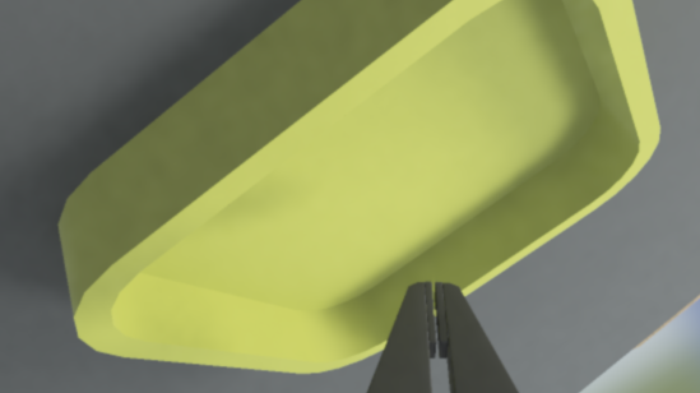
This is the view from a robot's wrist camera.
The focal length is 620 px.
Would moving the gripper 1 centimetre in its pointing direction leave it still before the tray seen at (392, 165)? Yes
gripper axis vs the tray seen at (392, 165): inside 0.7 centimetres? No
